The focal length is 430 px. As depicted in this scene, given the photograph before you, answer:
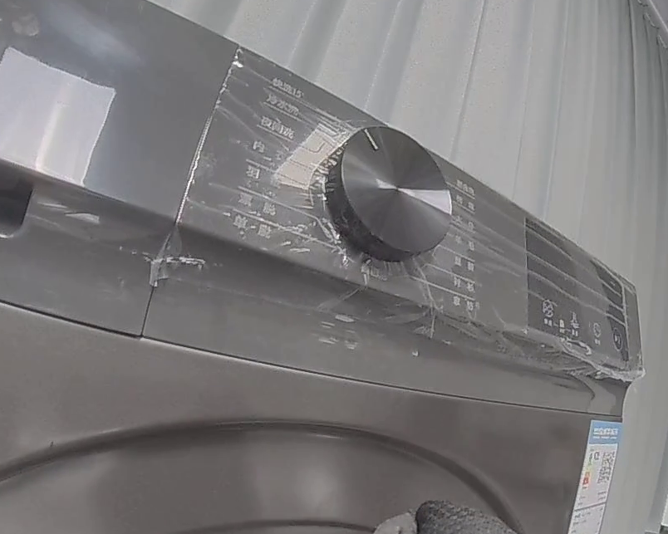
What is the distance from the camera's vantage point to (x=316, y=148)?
0.592 ft

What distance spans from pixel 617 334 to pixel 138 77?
35.4cm

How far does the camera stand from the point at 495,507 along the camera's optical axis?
229mm

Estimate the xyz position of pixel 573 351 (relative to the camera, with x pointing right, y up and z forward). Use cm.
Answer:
(15.5, -5.5, 25.0)

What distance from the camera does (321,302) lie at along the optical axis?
174 mm

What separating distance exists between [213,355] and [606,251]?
5.051ft

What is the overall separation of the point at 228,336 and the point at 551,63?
147.1 centimetres

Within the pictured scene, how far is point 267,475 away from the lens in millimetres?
172

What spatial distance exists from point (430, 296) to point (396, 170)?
0.059 meters

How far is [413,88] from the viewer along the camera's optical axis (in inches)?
36.45

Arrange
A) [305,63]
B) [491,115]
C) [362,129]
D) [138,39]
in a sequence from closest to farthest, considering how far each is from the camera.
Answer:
[138,39]
[362,129]
[305,63]
[491,115]

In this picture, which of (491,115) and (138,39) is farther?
(491,115)

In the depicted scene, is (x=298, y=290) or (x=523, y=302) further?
(x=523, y=302)

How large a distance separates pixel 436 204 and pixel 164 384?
0.440ft

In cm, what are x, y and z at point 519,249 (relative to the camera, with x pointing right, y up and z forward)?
(11.1, 1.1, 24.4)

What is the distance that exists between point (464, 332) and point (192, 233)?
136 millimetres

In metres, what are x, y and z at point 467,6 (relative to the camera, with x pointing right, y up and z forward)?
(0.337, 0.720, 1.042)

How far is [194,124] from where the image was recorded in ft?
0.504

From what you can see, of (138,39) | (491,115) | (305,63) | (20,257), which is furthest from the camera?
(491,115)

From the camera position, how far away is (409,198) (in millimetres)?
183

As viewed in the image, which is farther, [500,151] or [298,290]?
[500,151]

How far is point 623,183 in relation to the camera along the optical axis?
1.433 m

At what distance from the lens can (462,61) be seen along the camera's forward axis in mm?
1008
